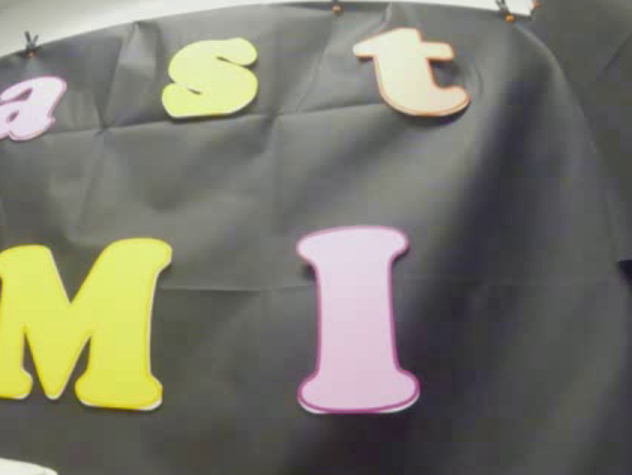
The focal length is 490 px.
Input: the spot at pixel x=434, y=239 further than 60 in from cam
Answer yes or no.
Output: no
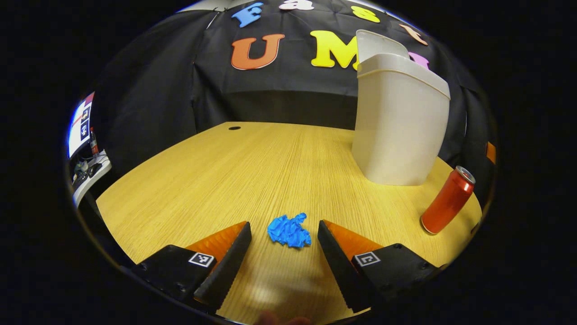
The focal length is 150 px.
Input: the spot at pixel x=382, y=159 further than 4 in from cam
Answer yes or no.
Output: yes
